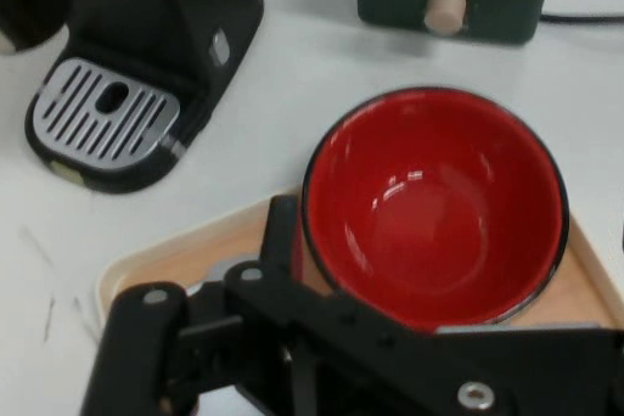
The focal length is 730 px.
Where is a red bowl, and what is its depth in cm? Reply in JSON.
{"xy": [434, 206], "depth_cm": 48.2}
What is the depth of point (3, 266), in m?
0.49
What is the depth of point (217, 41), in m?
0.51
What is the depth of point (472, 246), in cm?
46.7
